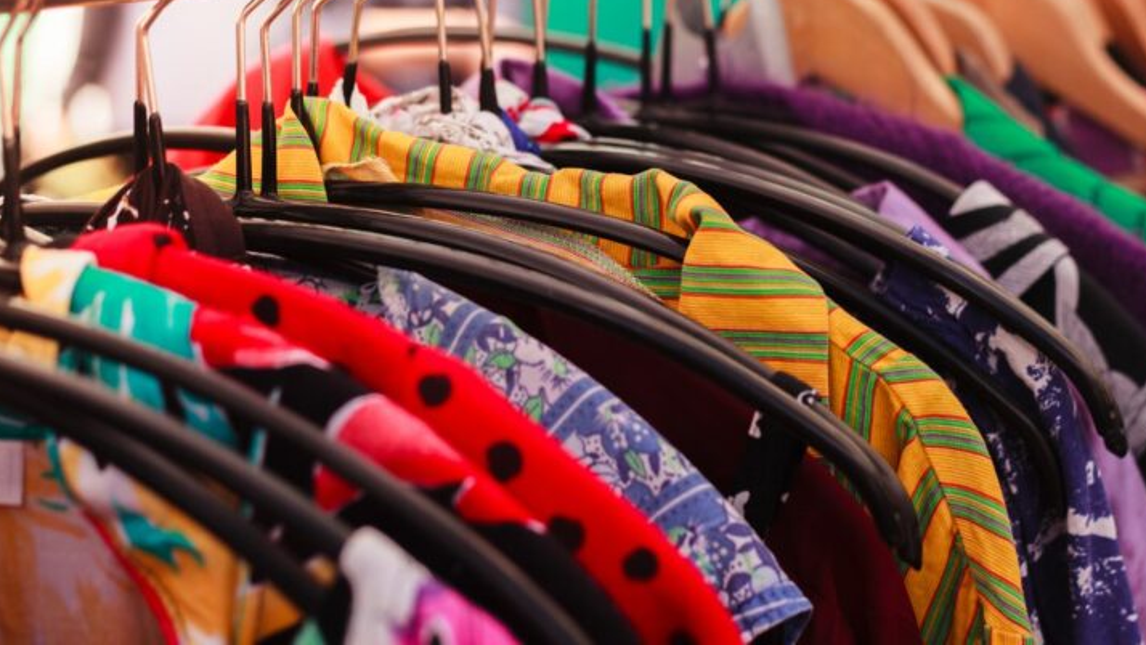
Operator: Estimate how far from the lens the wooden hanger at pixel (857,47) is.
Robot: 124.6 centimeters
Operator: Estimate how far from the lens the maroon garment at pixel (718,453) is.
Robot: 95.0 centimeters
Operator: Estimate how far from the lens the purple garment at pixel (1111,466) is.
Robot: 103.9 centimeters
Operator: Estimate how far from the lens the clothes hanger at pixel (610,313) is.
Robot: 87.5 centimeters
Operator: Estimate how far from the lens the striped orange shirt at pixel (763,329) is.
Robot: 94.3 centimeters
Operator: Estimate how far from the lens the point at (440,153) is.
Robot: 97.3 centimeters
